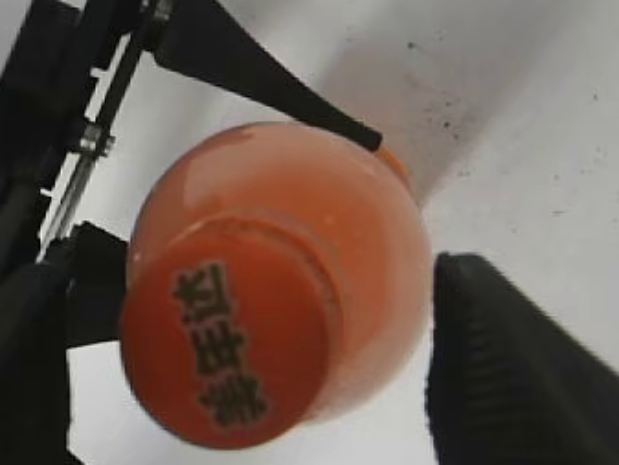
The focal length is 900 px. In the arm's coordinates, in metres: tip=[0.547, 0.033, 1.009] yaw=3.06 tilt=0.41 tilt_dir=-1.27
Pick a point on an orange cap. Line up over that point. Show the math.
Orange cap: pixel (228, 320)
Spot straight below the gripper: (250, 330)
Offset right in the picture ≈ -0.003 m
Offset up in the picture ≈ 0.002 m
Picture right, in the arm's axes = (cos(yaw), sin(yaw)) = (cos(3.06), sin(3.06)) = (-0.997, 0.082)
Picture up, in the arm's axes = (-sin(yaw), cos(yaw)) = (-0.082, -0.997)
Move = offset right * picture right + offset up * picture up = -0.003 * (-0.997, 0.082) + 0.002 * (-0.082, -0.997) = (0.003, -0.002) m
Goal = tip + move = (0.547, 0.033) + (0.003, -0.002) = (0.550, 0.031) m
Length of the move = sqrt(0.003^2 + (-0.002)^2) = 0.004 m
Lined up to begin with (within 0.02 m)? 0.004 < 0.02, so yes
